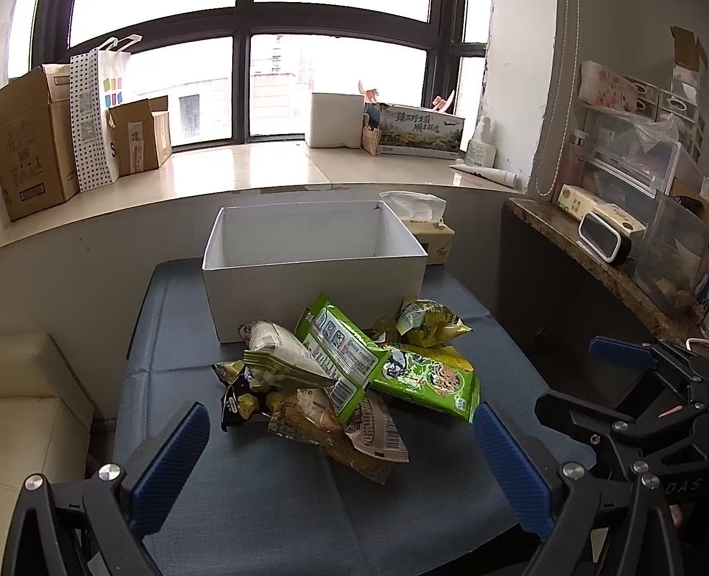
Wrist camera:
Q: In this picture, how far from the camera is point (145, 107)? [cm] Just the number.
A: 60.9
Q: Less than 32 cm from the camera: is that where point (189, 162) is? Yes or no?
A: No
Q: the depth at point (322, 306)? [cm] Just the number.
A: 37.7
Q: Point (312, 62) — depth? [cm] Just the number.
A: 91.5
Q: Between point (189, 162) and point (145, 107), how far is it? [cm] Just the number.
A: 21.9
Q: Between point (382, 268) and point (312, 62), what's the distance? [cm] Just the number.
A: 94.1
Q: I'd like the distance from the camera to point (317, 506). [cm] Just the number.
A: 25.2
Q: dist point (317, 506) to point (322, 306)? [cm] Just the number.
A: 22.4
